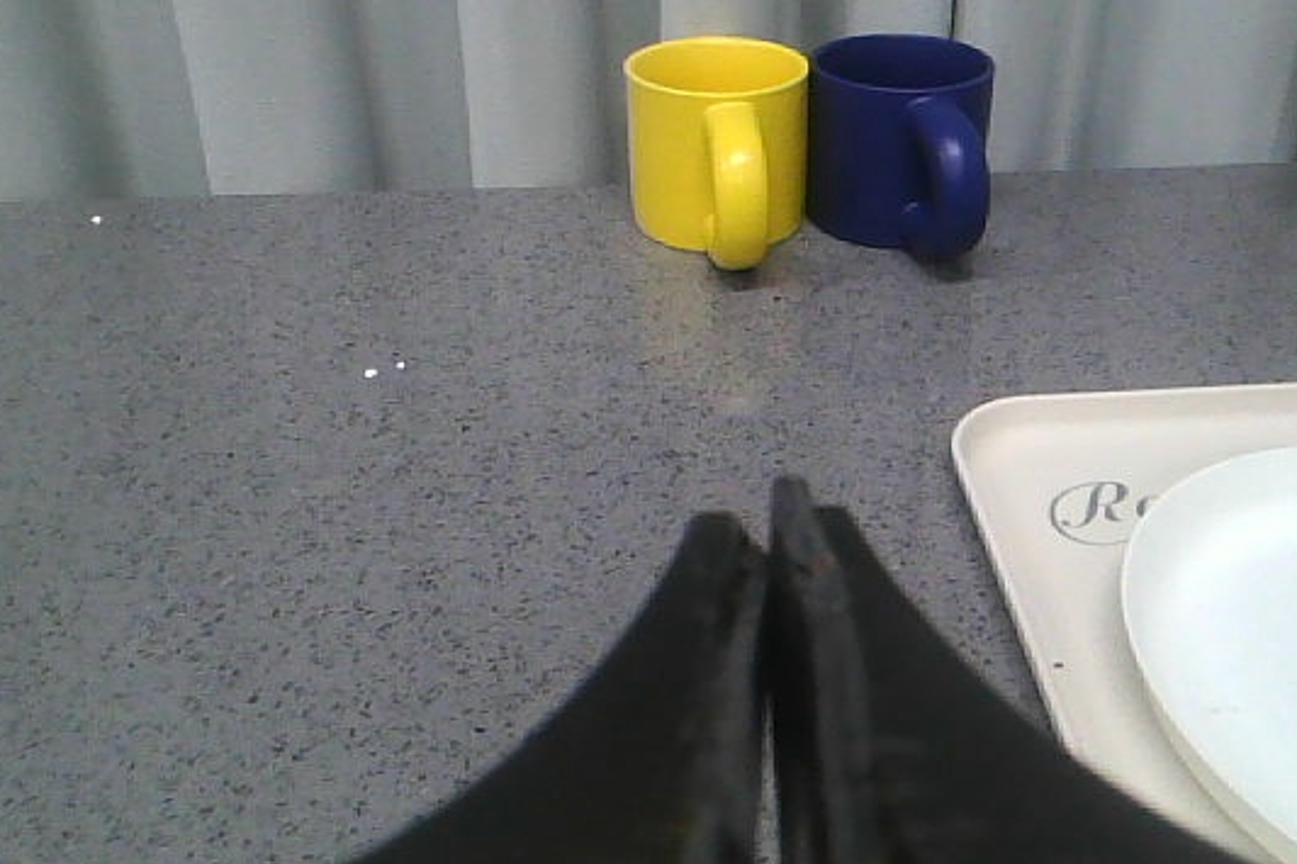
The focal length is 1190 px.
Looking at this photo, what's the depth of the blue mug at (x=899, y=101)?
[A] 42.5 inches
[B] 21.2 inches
[B] 21.2 inches
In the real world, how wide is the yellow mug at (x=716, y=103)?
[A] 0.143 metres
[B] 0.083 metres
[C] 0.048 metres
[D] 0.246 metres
[B] 0.083 metres
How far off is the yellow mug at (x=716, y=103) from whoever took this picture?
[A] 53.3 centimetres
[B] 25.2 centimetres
[A] 53.3 centimetres
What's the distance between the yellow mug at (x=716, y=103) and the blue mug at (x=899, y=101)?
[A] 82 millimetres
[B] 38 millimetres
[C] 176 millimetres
[A] 82 millimetres
